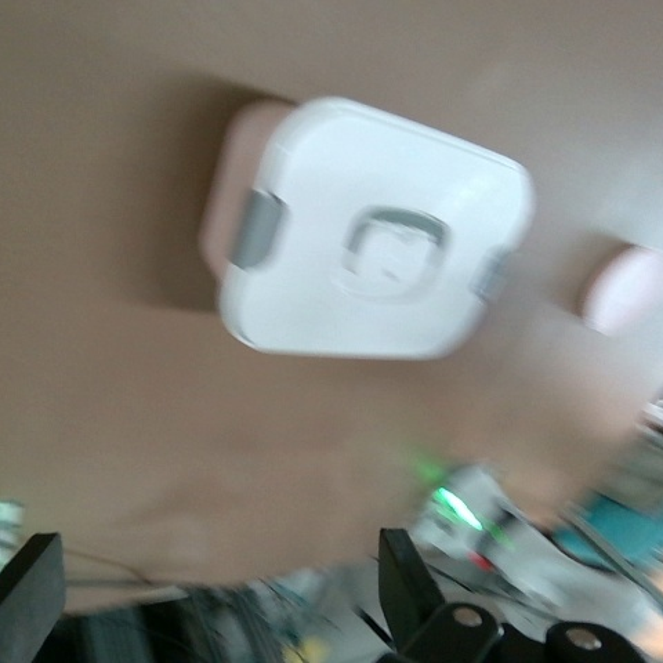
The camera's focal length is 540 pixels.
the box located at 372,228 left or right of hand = Right.
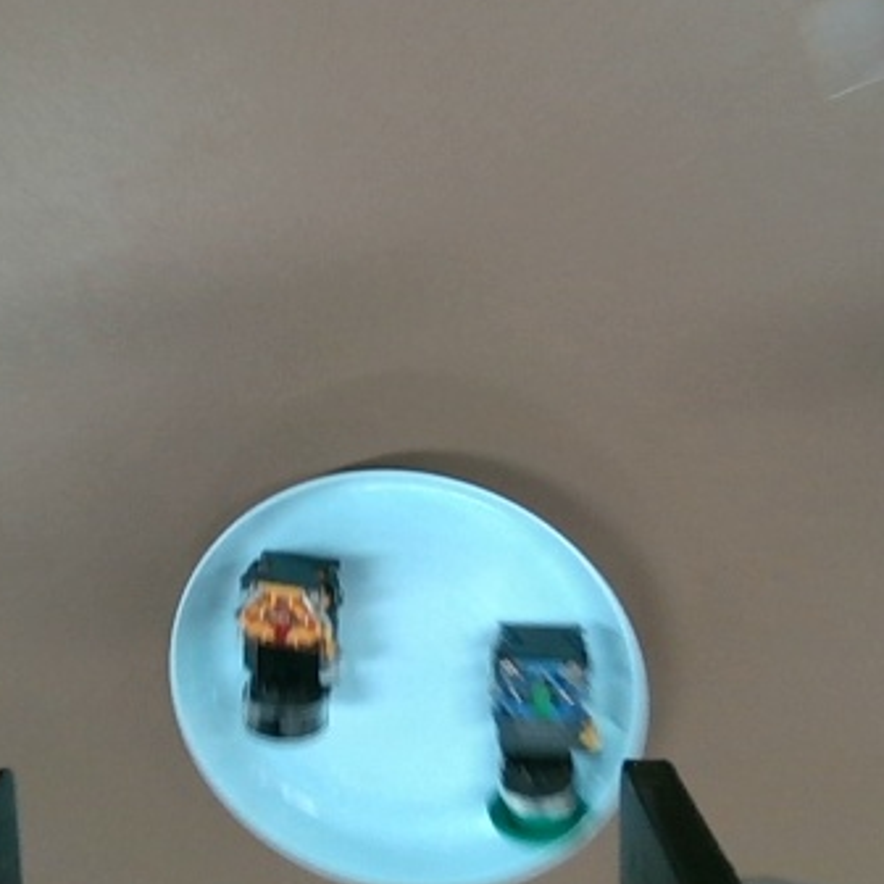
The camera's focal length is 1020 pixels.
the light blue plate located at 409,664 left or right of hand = Right.
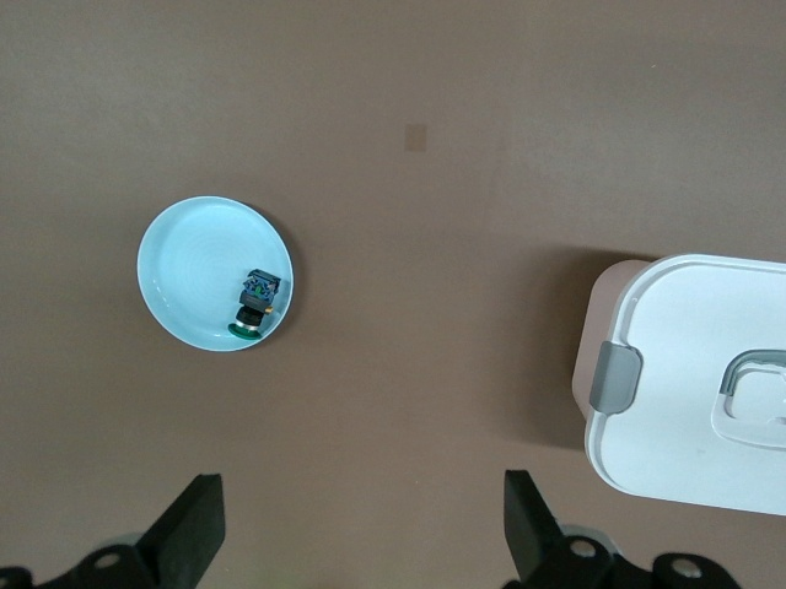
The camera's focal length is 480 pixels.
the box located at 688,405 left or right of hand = Right.
